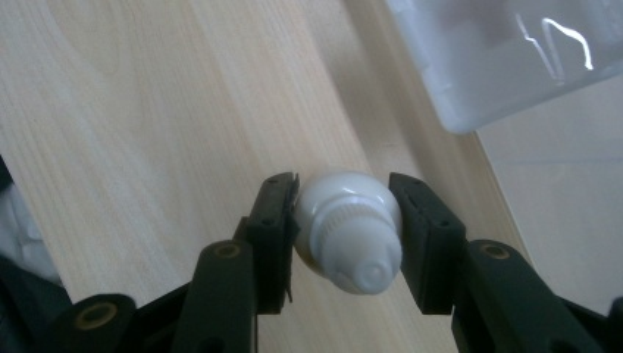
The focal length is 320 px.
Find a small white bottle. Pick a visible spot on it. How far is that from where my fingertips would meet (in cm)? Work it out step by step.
Where the fingertips would meet: pixel (335, 200), depth ≈ 11.2 cm
Small white bottle: pixel (347, 209), depth ≈ 7.9 cm
Ahead = object depth - fingertip depth = 7.9 - 11.2 = -3.3 cm
Right of the fingertips ≈ 0.0 cm
Down from the fingertips ≈ 0.0 cm
Distance = √(ahead² + right² + down²) = √((-3.3)² + 0.0² + 0.0²) = 3.3 cm
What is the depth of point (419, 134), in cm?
16.0
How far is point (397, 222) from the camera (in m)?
0.088
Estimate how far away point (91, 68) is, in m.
0.150
